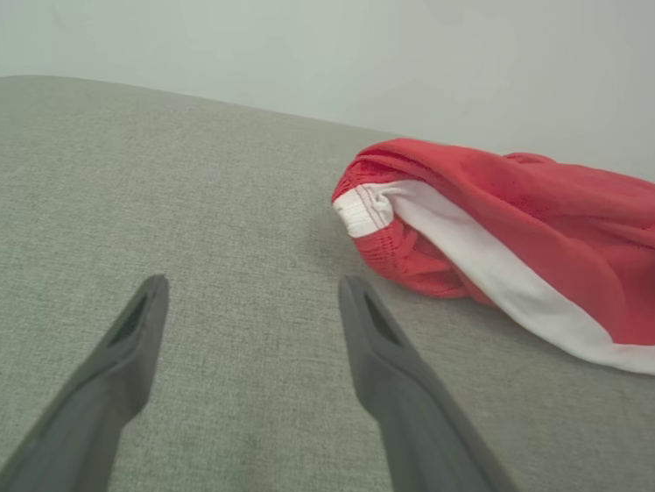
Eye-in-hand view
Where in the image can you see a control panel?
I can't tell, because I don't see any control panel.

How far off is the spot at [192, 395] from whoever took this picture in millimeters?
164 millimetres.

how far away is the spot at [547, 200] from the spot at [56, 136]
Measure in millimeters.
It's about 320 millimetres.

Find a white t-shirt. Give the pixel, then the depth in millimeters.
This photo doesn't show any white t-shirt.

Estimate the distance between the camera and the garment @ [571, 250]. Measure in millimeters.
Estimated at 228 millimetres.

